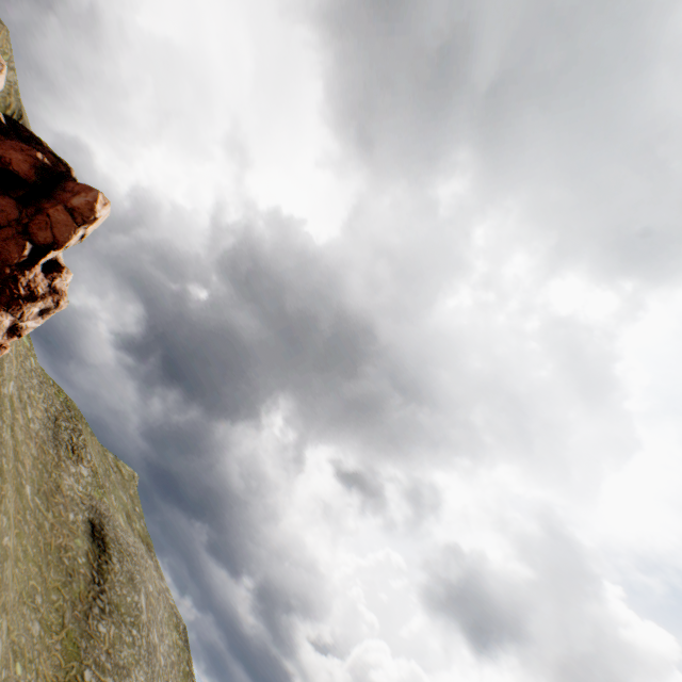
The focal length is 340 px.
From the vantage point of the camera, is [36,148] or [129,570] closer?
[36,148]

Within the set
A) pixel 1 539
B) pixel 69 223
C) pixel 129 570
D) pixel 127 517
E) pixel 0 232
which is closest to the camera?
pixel 1 539

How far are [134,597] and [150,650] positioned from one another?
491 cm

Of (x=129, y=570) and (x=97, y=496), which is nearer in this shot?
(x=129, y=570)

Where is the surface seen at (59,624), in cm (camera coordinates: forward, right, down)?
(2102, -1737, 1750)

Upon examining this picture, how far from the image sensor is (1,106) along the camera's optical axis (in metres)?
19.7

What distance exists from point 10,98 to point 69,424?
31.4 m

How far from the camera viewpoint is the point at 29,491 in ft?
79.0

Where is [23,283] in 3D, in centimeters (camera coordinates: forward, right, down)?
(1909, -1775, -319)

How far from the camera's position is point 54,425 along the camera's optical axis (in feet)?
113

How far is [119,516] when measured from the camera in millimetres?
40250

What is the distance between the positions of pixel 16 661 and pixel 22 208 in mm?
22133

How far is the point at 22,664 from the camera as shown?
16.3 m

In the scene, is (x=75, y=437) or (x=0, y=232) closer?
(x=0, y=232)

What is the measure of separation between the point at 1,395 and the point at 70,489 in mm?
17997

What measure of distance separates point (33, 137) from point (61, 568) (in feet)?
94.4

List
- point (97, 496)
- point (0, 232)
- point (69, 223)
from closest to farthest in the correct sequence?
1. point (0, 232)
2. point (69, 223)
3. point (97, 496)

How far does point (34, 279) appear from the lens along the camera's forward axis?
64.7 feet

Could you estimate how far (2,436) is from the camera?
1731 centimetres

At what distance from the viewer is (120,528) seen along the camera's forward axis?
115ft

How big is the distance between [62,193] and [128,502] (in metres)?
50.7

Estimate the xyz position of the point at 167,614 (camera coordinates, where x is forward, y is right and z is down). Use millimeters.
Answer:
(40188, -20408, 32213)

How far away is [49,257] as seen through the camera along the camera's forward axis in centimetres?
1998
